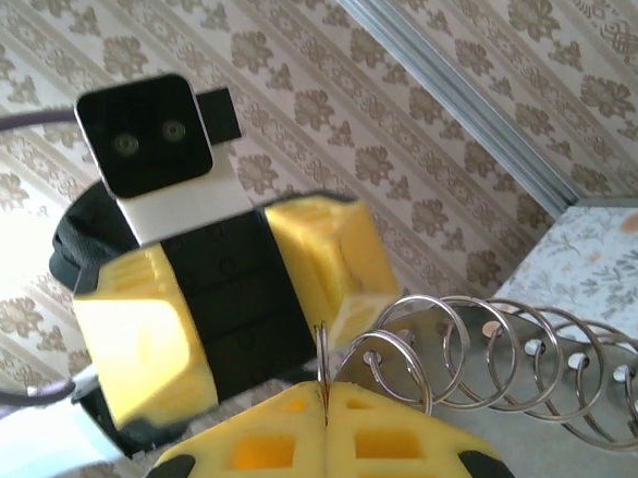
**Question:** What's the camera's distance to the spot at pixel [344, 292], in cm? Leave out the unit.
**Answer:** 10.5

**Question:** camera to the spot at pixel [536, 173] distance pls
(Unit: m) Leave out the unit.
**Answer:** 0.735

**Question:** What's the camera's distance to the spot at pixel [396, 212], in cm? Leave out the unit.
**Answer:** 73.8

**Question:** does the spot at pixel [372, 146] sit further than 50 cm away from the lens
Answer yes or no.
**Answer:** yes

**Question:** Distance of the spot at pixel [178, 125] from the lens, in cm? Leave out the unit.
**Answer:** 17.0

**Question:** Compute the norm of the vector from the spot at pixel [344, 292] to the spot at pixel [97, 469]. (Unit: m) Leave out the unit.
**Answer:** 0.813

